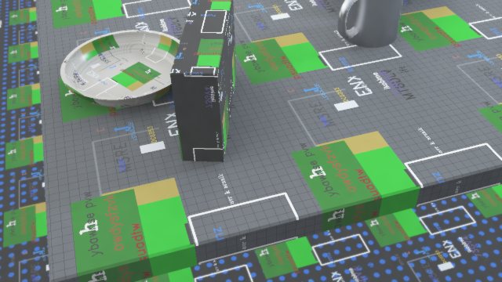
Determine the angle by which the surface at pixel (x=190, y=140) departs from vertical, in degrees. Around 0 deg.
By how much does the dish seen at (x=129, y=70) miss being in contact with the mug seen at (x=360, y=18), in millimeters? Around 180 millimeters.
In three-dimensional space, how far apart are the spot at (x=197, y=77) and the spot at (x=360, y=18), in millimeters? Around 285 millimeters.
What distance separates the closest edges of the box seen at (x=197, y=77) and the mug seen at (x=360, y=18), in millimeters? Around 127 millimeters.
